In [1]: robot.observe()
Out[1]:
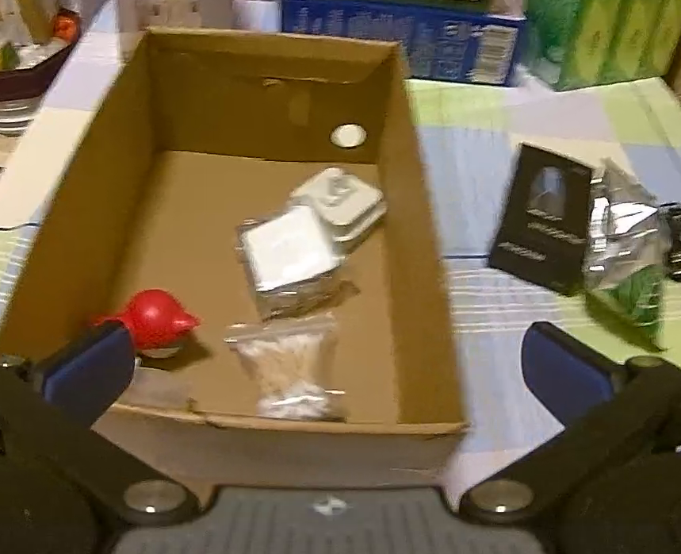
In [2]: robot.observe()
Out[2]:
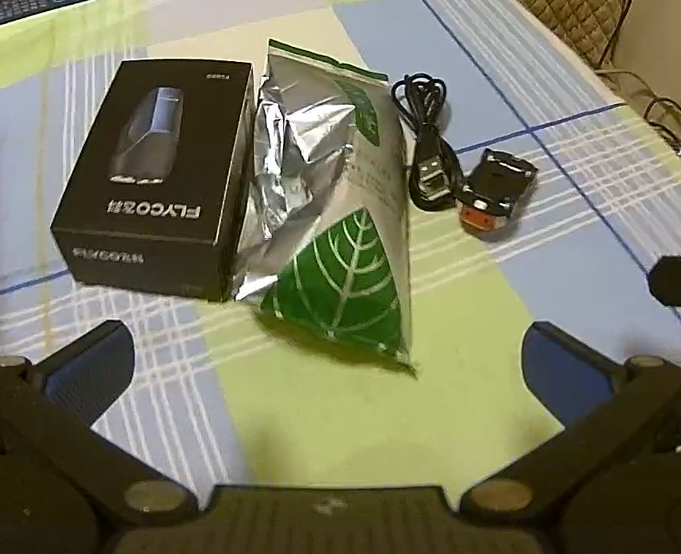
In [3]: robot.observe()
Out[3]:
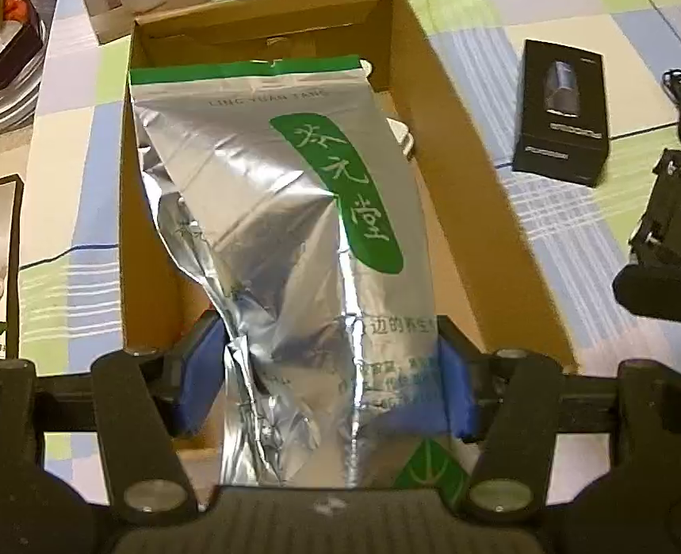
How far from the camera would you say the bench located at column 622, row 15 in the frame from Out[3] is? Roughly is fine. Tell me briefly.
Close to 0.58 meters.

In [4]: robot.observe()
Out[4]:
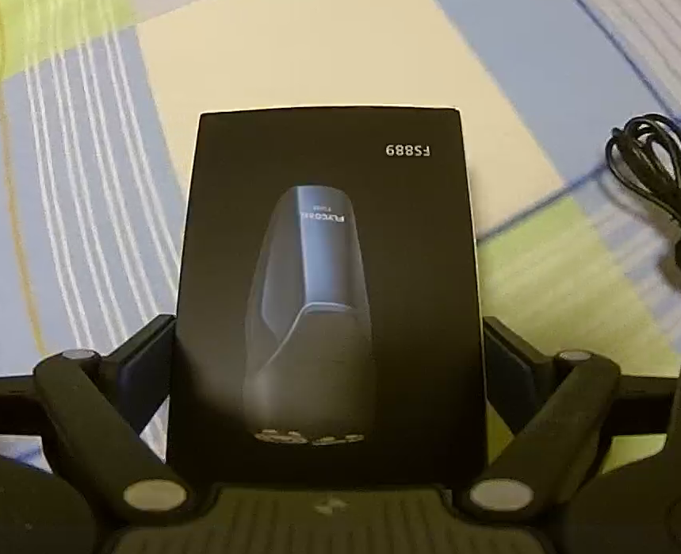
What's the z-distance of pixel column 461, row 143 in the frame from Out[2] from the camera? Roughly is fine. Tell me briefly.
Around 0.34 meters.

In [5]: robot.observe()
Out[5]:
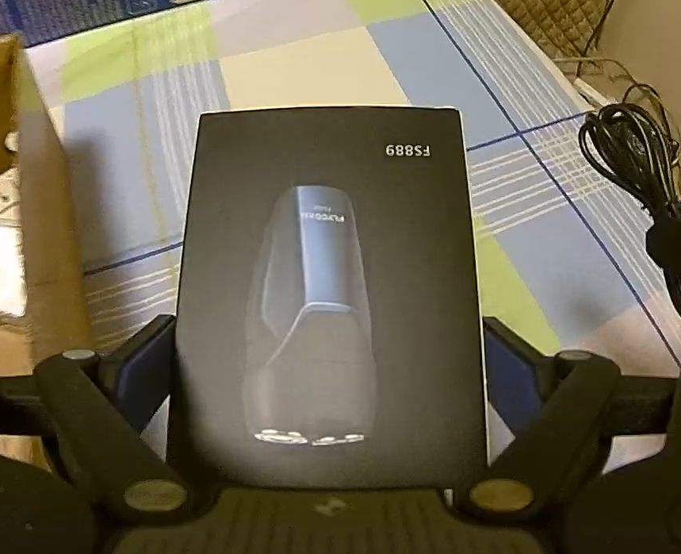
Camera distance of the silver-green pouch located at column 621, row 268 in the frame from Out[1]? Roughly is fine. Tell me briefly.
Roughly 0.44 meters from the viewpoint.

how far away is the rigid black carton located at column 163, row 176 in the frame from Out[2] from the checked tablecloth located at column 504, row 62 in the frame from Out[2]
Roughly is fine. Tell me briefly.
It comes to 0.26 meters.

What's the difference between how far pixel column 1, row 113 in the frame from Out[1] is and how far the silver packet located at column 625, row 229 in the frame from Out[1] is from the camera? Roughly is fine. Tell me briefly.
By about 0.56 meters.

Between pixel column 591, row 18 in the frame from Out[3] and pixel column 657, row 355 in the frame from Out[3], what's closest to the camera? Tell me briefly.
Pretty sure it's pixel column 657, row 355 in the frame from Out[3].

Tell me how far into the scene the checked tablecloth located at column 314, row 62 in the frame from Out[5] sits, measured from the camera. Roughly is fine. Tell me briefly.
About 0.50 meters from the camera.

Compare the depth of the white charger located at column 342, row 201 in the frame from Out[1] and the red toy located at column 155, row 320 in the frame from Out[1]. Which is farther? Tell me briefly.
The more distant is the white charger.

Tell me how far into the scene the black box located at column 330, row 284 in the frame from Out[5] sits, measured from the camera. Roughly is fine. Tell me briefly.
Somewhere near 0.14 meters.

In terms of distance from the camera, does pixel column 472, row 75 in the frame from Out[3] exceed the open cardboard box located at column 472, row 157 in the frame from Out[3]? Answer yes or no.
Yes.

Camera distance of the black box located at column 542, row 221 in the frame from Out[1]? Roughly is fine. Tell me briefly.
Around 0.46 meters.

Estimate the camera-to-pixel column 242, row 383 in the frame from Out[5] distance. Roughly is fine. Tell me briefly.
0.13 meters.

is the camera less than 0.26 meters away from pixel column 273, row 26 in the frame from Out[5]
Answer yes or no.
No.

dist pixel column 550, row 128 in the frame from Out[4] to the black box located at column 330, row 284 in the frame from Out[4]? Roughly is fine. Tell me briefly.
That's roughly 0.15 meters.

